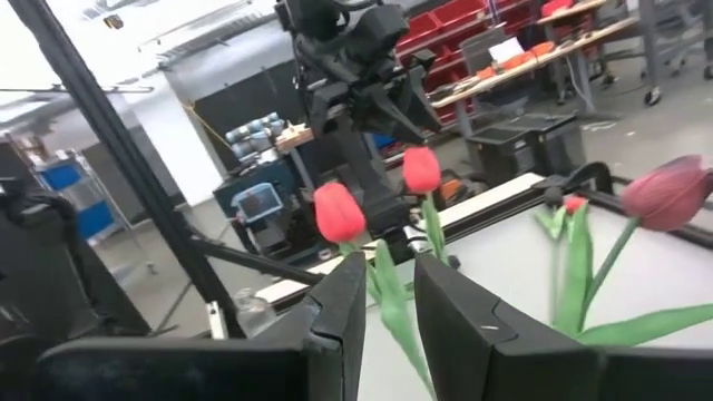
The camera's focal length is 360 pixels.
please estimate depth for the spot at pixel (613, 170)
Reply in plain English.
Its depth is about 7.9 ft.
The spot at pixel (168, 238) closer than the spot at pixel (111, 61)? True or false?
True
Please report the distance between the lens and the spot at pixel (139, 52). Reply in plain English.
Roughly 14.1 ft from the viewpoint.
